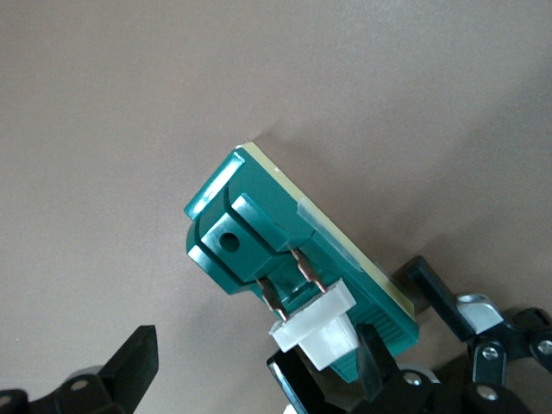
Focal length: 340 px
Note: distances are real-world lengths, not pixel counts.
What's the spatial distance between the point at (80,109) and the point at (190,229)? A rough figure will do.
roughly 11 cm
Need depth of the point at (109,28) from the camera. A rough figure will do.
The point at (109,28) sits about 18 cm away.
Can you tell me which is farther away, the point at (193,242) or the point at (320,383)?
My answer is the point at (320,383).
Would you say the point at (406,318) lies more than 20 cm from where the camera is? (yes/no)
no
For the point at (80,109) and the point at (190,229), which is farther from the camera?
Looks like the point at (80,109).
